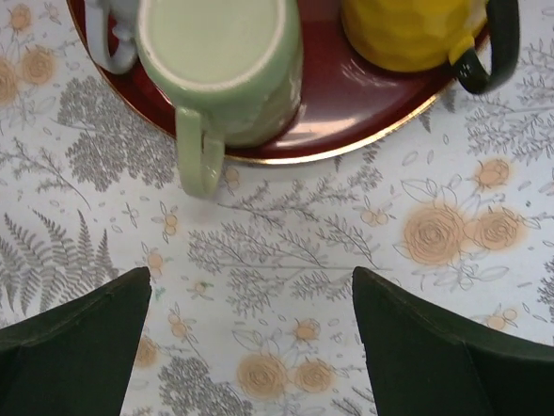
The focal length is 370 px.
Can you tell me which way the gripper should slide sideways to avoid the pale green mug at (225, 58)?
Right
quick one: does the pale green mug at (225, 58) move right or left to get to the red tray at (354, 103)?
Right
Destination is the red tray at (354, 103). Moving the pale green mug at (225, 58) there: closer to the camera or farther from the camera?
Farther
